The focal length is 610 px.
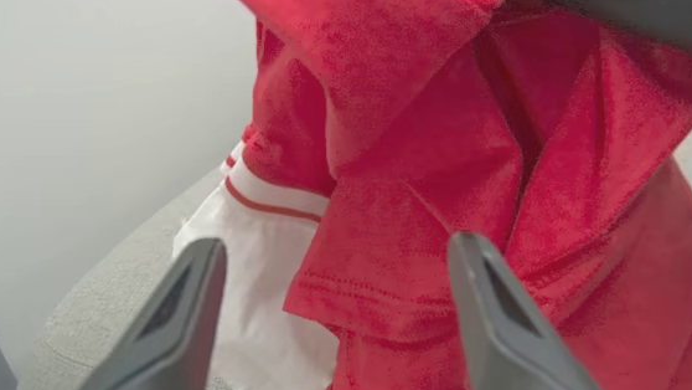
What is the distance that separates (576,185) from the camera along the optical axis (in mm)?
162

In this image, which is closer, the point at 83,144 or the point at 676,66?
the point at 676,66

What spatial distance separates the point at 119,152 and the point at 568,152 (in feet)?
2.671

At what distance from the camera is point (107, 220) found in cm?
86.4

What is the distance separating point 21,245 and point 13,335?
4.29 inches

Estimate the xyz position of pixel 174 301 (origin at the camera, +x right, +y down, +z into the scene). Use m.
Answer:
(-0.026, 0.016, 0.092)

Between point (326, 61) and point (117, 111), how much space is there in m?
0.818

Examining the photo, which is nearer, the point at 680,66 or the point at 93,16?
the point at 680,66

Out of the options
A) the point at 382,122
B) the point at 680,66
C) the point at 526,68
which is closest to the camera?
the point at 382,122

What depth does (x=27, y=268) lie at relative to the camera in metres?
0.735

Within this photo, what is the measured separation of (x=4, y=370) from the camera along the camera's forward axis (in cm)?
69.4

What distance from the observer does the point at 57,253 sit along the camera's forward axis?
0.778m

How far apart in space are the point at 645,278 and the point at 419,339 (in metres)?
0.068

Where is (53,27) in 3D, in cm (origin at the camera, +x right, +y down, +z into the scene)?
(-35.8, -20.6, 75.0)

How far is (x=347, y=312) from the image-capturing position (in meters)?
0.186

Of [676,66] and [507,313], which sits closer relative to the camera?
[507,313]

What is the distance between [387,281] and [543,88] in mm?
73

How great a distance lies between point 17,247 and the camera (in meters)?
0.719

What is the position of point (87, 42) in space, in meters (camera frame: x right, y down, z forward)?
(-0.341, -0.201, 0.807)

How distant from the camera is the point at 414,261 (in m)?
0.176

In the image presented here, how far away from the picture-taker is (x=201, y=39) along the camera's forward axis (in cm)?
106.1

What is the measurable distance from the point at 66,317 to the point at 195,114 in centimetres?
66.6

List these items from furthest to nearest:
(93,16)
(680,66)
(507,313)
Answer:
(93,16), (680,66), (507,313)
